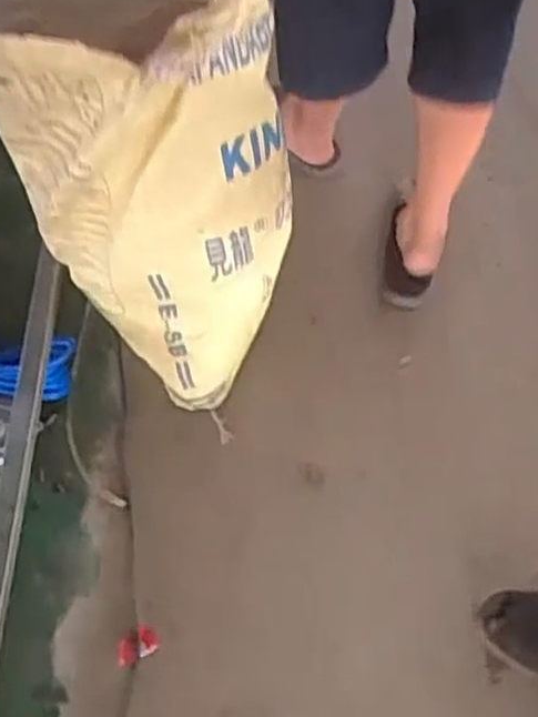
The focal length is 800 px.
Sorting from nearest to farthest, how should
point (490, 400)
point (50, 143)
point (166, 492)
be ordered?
1. point (50, 143)
2. point (166, 492)
3. point (490, 400)

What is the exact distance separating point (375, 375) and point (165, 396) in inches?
14.03

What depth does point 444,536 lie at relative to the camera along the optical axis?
3.953 ft

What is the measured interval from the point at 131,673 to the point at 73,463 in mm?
327

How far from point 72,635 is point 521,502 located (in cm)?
68.0

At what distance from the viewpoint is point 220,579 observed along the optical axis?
115.9 centimetres

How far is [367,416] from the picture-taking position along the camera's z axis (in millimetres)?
1353

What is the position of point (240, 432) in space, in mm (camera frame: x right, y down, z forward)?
(-46, 117, 1274)

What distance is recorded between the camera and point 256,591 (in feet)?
3.805

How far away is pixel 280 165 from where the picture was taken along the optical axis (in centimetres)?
107.5

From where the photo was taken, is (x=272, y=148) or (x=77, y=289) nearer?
(x=272, y=148)

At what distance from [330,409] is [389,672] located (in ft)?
1.367

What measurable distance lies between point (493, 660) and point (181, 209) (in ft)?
2.436

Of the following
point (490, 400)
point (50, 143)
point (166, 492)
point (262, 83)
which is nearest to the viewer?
point (262, 83)

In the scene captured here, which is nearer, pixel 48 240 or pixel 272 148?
pixel 272 148

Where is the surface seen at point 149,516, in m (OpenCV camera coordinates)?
(-0.178, 0.235, 1.184)

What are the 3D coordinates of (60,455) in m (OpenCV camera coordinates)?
(-0.324, 0.151, 1.231)

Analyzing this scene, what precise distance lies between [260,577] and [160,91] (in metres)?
0.685

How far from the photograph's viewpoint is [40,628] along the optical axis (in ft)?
3.579

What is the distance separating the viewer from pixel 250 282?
118.7 cm

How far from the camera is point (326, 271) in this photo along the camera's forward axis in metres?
1.340

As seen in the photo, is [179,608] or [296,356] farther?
[296,356]

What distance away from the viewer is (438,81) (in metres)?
1.204
